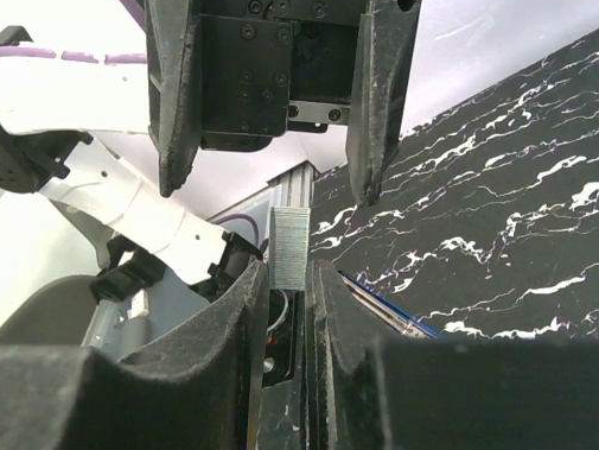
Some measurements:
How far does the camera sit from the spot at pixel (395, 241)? 23.5 in
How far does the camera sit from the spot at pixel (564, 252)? 17.5 in
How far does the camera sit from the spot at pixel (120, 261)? 36.9 in
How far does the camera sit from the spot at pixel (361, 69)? 6.4 in
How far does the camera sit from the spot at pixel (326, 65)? 7.5 in
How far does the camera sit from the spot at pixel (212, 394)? 2.2 in
